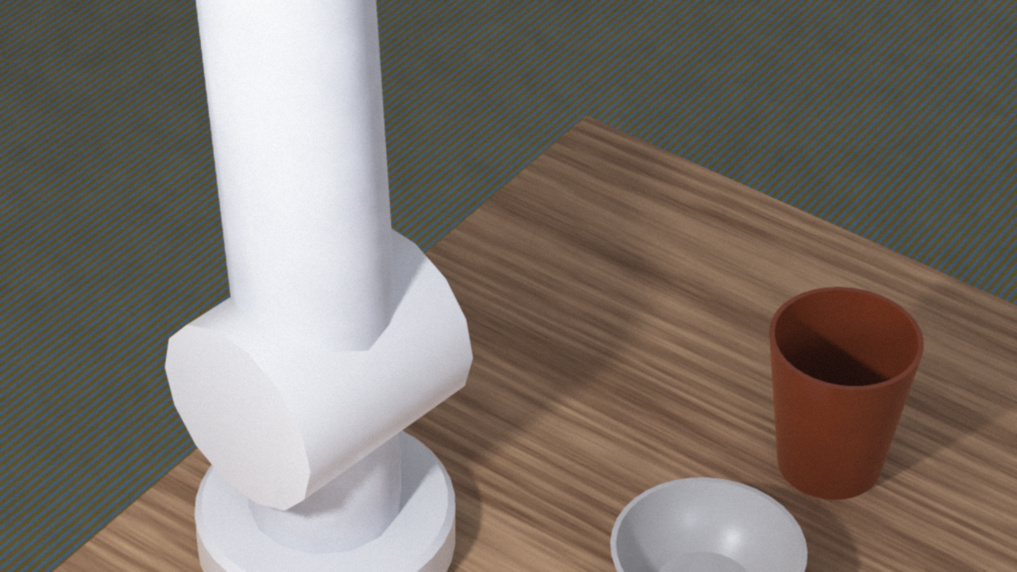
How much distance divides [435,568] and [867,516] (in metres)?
0.249

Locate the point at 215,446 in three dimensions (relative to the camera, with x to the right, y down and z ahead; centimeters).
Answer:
(-15.1, 8.3, 134.3)

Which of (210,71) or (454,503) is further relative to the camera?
(454,503)

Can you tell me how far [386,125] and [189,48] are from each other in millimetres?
300

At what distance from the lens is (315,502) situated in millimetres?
1354

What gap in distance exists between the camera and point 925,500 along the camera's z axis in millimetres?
1467

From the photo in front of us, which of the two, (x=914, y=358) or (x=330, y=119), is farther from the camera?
(x=914, y=358)

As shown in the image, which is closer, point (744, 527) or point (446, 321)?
point (446, 321)

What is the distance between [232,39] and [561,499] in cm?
39.7

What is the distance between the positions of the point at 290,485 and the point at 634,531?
210mm

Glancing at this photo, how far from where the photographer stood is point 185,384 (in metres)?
1.334

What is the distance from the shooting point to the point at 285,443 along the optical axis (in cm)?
129.0

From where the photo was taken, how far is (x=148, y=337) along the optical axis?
2903mm

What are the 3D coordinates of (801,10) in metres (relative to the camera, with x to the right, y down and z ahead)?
(0.383, -0.360, 3.406)

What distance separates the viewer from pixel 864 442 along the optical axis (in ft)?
4.693

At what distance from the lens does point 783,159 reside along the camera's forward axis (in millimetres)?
3166

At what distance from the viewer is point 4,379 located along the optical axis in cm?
284.7
